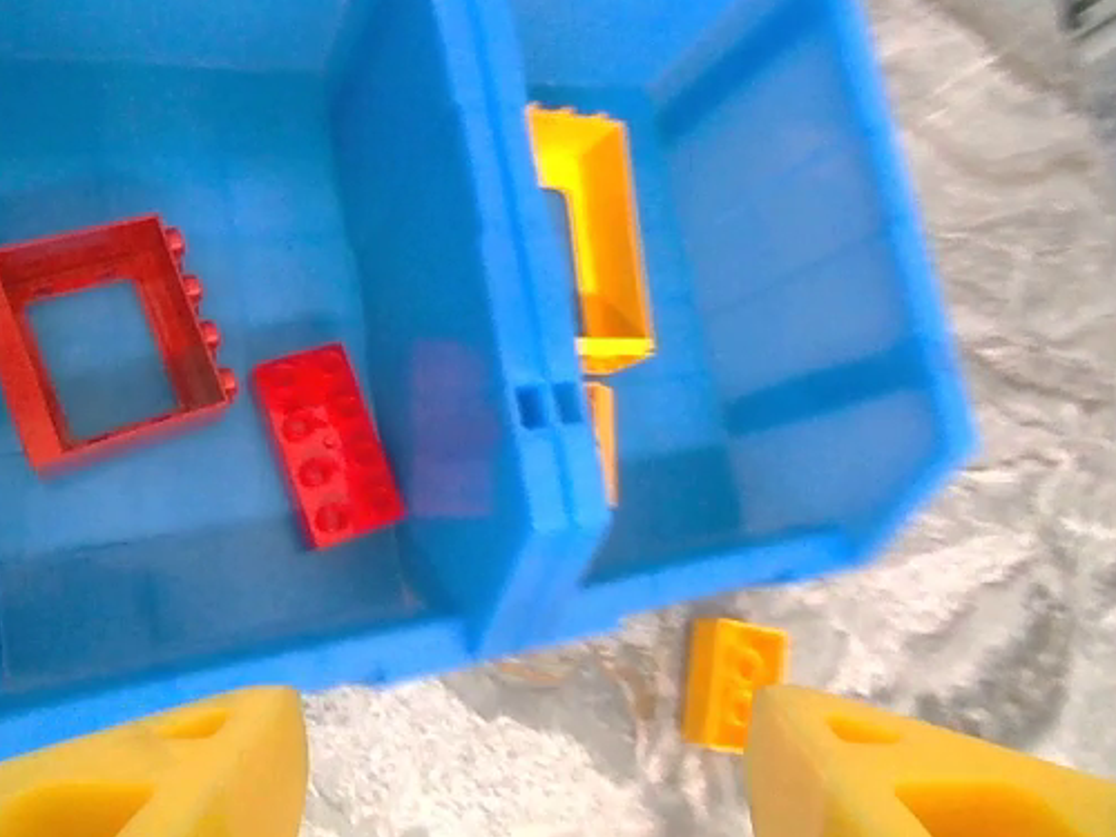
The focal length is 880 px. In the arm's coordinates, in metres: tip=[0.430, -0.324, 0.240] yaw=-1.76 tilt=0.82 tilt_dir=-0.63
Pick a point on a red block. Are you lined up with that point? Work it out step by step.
Red block: at (311, 405)
Going straight down, the gripper lands at: (247, 678)
Error right in the image ~ 0.010 m
Error up in the image ~ 0.087 m
Image right, in the arm's axes = (cos(yaw), sin(yaw)) = (cos(-1.76), sin(-1.76)) = (-0.188, -0.982)
Image up, in the arm's axes = (-sin(yaw), cos(yaw)) = (0.982, -0.188)
Move = error right * image right + error up * image up = 0.010 * (-0.188, -0.982) + 0.087 * (0.982, -0.188) = (0.084, -0.026) m
Target = tip + move = (0.430, -0.324) + (0.084, -0.026) = (0.514, -0.350) m
Distance to move = sqrt(0.084**2 + (-0.026)**2) = 0.088 m
Lined up (within 0.02 m)? 0.088 >= 0.02, so no
